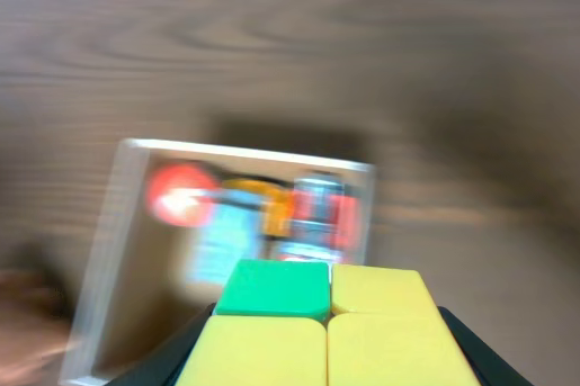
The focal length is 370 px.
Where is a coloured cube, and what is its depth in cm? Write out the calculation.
Position in the image: (274, 288)
Edges: (225, 286), (329, 292)
Size in pixels = sqrt((329 - 225)^2 + (292 - 286)^2) = 104 px
Real size ≈ 2.4 cm
Distance from the camera = focal length * real size / size in pixels = 370 * 2.4 / 104 = 8.5 cm
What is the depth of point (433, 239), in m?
0.345
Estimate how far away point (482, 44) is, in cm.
37.9
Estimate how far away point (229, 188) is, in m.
0.311
